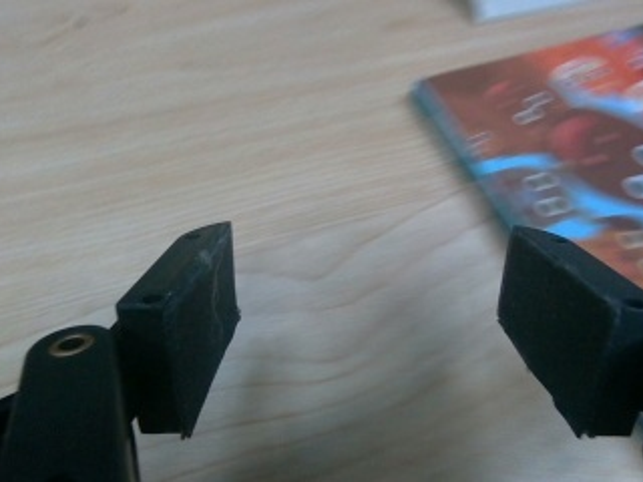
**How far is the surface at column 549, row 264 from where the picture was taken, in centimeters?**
8.1

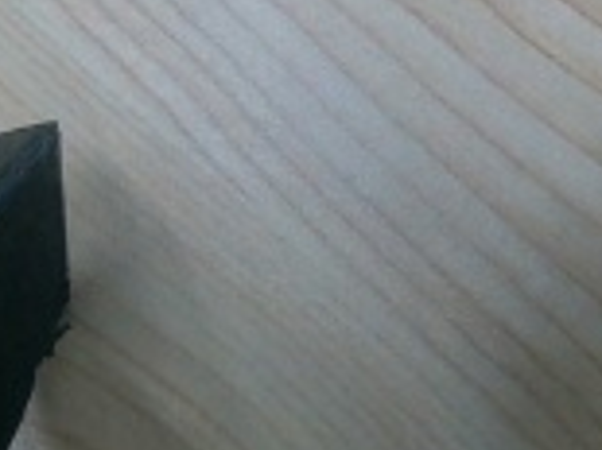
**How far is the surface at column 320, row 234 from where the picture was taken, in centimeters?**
11.0

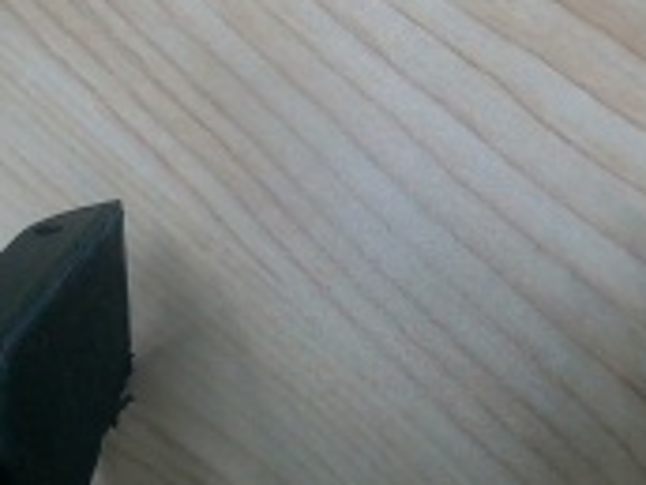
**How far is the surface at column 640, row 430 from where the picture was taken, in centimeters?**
10.3

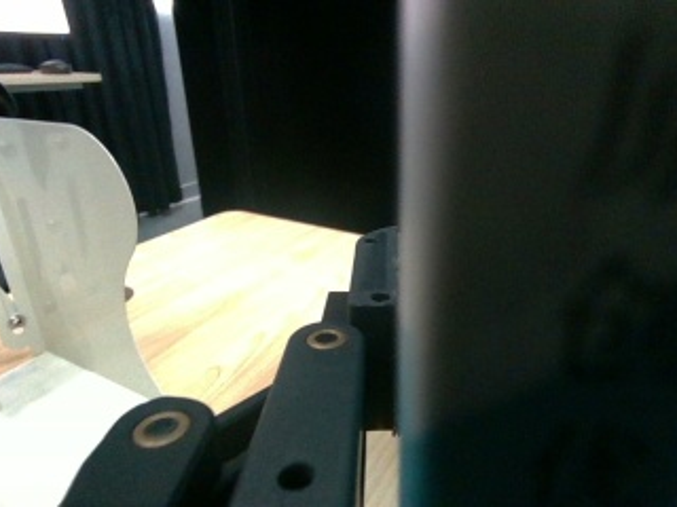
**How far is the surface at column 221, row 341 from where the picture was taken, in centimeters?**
36.9

